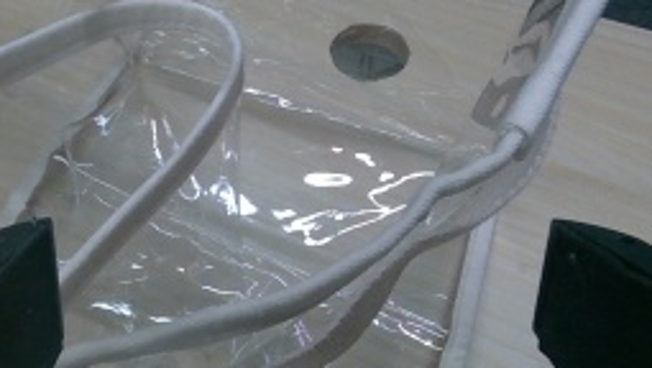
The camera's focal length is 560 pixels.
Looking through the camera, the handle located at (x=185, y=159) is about 12.3 in away.
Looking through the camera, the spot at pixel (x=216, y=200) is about 12.1 in away.
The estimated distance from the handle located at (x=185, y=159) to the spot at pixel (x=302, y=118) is 3.0 in.
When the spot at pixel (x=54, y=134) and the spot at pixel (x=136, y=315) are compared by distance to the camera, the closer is the spot at pixel (x=136, y=315).
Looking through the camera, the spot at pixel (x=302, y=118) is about 13.4 in away.
